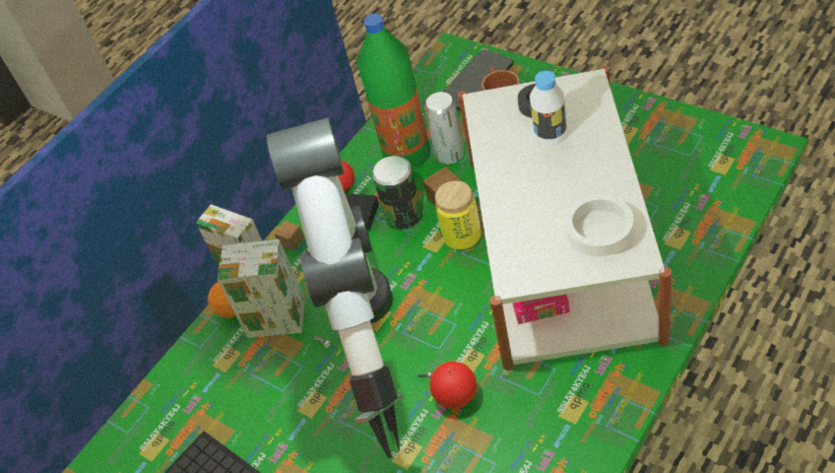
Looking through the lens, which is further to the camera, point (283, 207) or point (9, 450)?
point (283, 207)

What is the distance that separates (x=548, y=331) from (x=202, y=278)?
2.986ft

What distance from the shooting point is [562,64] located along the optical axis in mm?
3156

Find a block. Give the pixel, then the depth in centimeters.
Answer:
(289, 235), 178.5 centimeters

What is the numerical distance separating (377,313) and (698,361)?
1.069m

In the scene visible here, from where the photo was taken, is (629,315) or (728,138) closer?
(629,315)

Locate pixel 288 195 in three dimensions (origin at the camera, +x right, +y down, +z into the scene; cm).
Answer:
(-29.6, -9.4, 237.7)

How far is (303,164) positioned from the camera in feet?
4.225

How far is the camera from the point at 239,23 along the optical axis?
204.5 cm

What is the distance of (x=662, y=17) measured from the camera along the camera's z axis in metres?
3.217

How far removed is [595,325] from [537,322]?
89mm

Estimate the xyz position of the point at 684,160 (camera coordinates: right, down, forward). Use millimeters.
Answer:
(460, -131, 1786)

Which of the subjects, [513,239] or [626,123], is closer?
[513,239]

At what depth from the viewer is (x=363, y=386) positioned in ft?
4.474

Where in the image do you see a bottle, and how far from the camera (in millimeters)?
(547, 110), 1566 millimeters

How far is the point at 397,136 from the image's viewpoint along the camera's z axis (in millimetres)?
1815

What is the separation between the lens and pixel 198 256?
2.182 m

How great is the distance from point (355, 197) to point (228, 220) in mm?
268

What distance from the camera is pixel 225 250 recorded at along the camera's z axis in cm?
161.3
